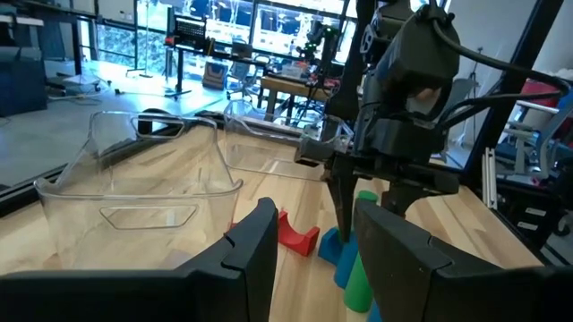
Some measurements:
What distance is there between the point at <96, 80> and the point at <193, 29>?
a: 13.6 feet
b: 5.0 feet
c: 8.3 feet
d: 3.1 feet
b
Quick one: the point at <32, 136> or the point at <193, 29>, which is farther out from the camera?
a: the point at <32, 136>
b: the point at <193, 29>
b
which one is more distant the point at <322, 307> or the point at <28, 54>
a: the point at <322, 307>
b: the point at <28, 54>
b
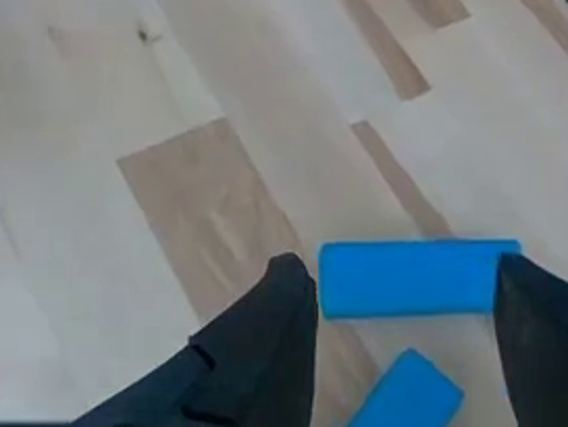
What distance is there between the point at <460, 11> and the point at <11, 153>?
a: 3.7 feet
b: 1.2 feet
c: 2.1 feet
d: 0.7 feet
d
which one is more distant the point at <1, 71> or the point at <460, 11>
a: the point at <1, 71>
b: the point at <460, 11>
b
